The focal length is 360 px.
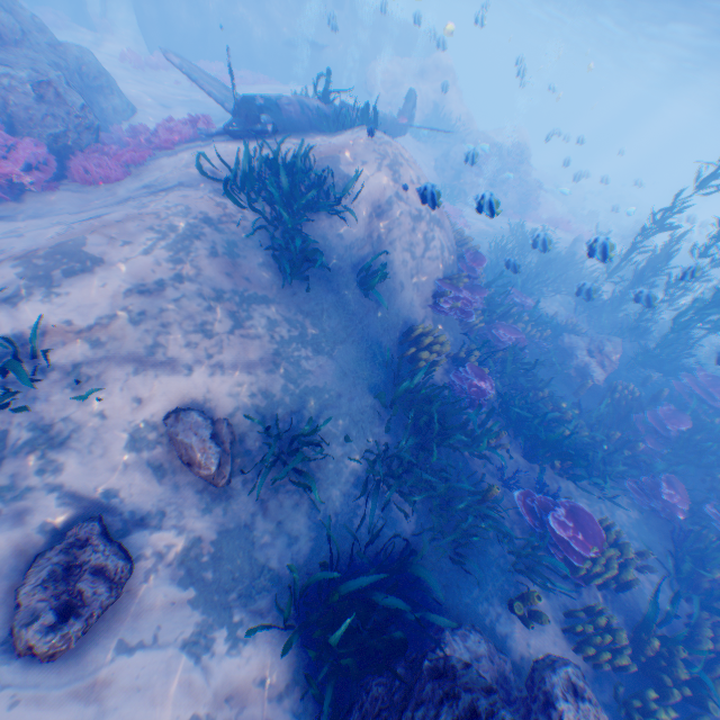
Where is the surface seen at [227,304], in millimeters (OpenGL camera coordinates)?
(-2306, 972, -6281)

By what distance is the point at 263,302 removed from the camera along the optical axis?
6.84 m

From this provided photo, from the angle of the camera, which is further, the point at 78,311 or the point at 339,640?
the point at 78,311

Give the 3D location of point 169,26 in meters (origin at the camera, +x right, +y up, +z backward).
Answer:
(-11.52, 20.15, -21.75)

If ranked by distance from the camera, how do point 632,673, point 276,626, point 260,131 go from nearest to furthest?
point 276,626 → point 632,673 → point 260,131

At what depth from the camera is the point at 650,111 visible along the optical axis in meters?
76.1

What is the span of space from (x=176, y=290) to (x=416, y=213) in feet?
19.6

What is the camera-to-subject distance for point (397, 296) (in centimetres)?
882

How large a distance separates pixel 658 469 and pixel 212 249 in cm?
1145

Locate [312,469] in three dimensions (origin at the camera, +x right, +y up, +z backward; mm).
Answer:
(-816, -1872, -6145)

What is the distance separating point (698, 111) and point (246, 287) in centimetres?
7523

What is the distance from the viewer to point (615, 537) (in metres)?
7.03

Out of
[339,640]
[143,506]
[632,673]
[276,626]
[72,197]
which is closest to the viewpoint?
[339,640]

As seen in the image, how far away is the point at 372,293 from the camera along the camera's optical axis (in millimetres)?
8070

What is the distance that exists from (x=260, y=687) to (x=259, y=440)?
3.07 m

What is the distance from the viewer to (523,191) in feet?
79.8

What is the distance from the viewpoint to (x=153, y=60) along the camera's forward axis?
64.0ft

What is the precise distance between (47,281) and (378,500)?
6339 millimetres

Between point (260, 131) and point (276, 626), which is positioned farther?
point (260, 131)

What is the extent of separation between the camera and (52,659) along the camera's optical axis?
357 cm

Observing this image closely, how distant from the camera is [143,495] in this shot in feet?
16.3

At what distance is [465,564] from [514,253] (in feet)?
51.0

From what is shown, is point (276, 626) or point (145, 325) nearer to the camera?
point (276, 626)
